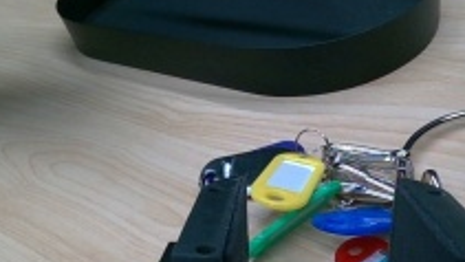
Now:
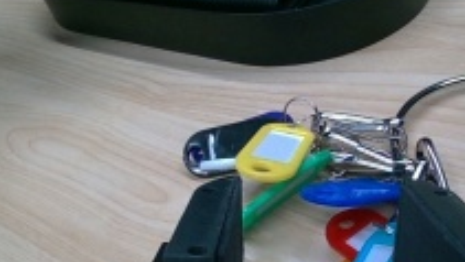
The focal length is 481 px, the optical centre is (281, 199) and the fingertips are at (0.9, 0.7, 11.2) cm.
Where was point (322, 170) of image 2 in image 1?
[332, 199]
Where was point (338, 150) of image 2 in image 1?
[347, 181]
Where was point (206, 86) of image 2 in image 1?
[221, 115]
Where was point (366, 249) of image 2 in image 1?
out of view
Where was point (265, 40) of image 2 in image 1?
[279, 71]
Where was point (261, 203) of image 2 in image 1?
[274, 230]
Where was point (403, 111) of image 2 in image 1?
[410, 143]
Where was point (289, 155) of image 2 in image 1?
[301, 184]
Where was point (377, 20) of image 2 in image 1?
[386, 54]
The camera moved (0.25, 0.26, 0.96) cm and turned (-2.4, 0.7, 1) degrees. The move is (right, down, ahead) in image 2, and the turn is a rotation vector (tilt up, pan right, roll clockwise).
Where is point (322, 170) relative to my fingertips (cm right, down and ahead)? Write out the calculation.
Same point in image 1: (332, 199)
Lens distortion: small
With the camera's turn undone = (332, 199) rotated by (2.4, -0.7, -1) degrees = (326, 178)
Parallax in y = 178 - 170 = 8 px, too small to triangulate
Depth ≈ 18.1 cm
Right of the camera = (x - centre x) * depth / focal length = (322 - 281) * 18.1 / 481 = 1.5 cm
Down from the camera = (y - centre y) * depth / focal length = (170 - 199) * 18.1 / 481 = -1.1 cm
From the fingertips = (right, down, depth) - fingertips = (1.5, -1.1, 18.1) - (0.9, 0.7, 11.2) = (0.6, -1.8, 6.9) cm
Between the fingers? no
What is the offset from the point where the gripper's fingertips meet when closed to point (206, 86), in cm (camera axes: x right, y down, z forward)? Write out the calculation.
Same point in image 1: (221, 115)
Lens distortion: small
With the camera's turn undone = (221, 115) rotated by (2.4, -0.7, -1) degrees = (213, 95)
Parallax in y = 95 - 86 = 9 px, too small to triangulate
Depth ≈ 25.3 cm
Right of the camera = (x - centre x) * depth / focal length = (206 - 281) * 25.3 / 481 = -3.9 cm
Down from the camera = (y - centre y) * depth / focal length = (86 - 199) * 25.3 / 481 = -5.9 cm
From the fingertips = (right, down, depth) - fingertips = (-3.9, -5.9, 25.3) - (0.9, 0.7, 11.2) = (-4.8, -6.6, 14.1) cm
Between the fingers? no
